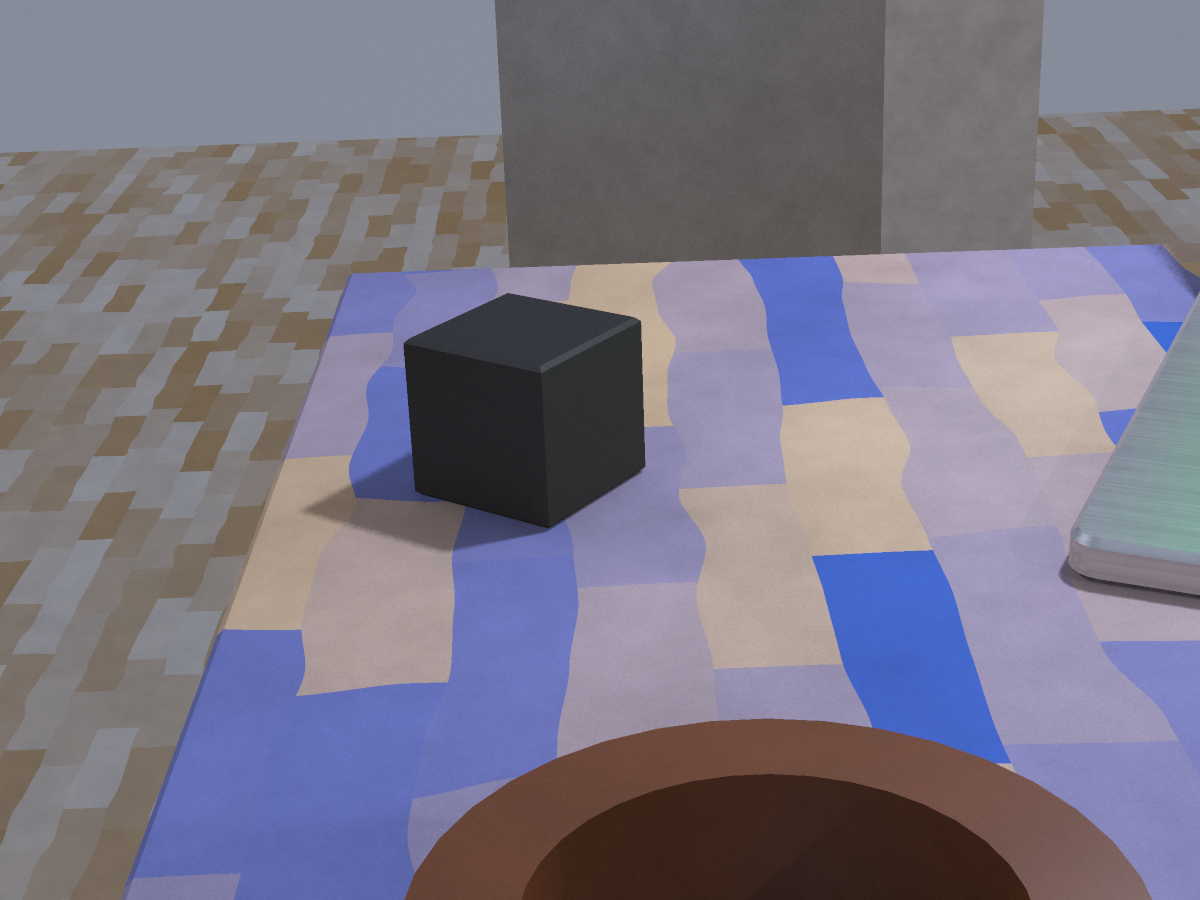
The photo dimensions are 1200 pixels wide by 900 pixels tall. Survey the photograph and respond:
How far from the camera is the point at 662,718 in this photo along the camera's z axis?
17.06 inches

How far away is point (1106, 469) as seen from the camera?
521mm

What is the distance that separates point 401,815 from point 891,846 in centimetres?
12.1

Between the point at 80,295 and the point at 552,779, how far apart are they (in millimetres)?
3589

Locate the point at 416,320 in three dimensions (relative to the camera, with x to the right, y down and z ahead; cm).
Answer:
(-6.4, -4.5, 68.8)

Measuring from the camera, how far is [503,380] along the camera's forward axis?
515mm

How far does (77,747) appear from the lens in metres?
2.22

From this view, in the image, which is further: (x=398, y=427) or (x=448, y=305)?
(x=448, y=305)

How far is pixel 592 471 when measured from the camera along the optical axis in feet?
1.76

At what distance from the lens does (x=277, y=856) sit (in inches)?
15.35

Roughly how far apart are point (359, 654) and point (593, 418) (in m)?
0.10

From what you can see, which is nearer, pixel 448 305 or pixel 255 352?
pixel 448 305

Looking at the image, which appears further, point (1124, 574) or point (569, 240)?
point (569, 240)

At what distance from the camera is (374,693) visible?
17.64 inches

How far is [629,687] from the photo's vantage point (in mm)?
446

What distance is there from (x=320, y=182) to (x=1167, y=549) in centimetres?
411.1

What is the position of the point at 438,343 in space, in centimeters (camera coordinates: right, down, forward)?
(-4.3, -2.9, 52.7)
